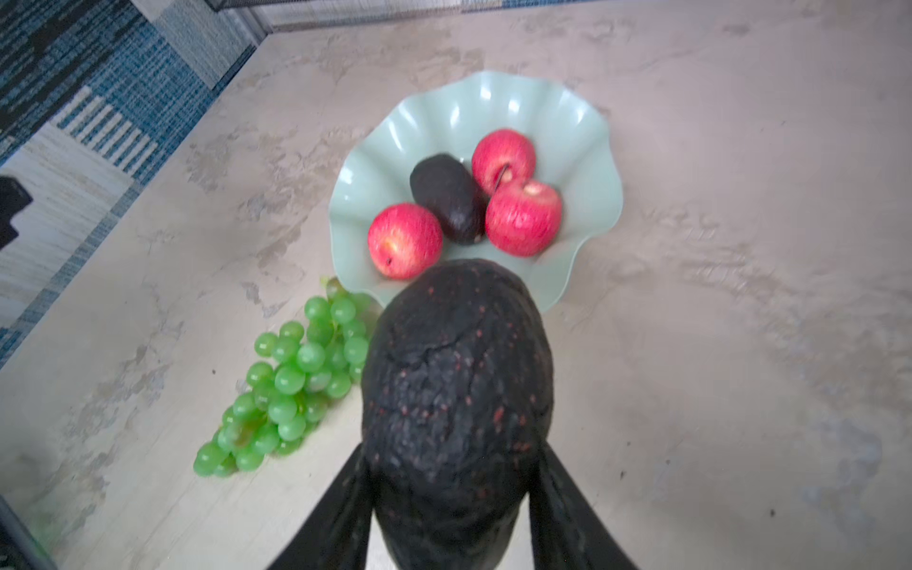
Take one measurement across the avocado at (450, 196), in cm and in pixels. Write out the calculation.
Physical size ≈ 8.2 cm
Opposite edges: (420, 162), (483, 232)
Size in the image = √((483 − 420)² + (232 − 162)²) = 94 px
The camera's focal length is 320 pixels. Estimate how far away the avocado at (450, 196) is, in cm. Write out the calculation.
Distance = focal length × physical size ÷ size in the image = 320 × 8.2 ÷ 94 = 27.9 cm
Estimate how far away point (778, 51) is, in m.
0.295
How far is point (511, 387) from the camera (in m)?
0.081
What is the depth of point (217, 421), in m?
0.286
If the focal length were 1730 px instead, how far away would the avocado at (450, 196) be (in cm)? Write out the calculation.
Distance = focal length × physical size ÷ size in the image = 1730 × 8.2 ÷ 94 = 150.9 cm
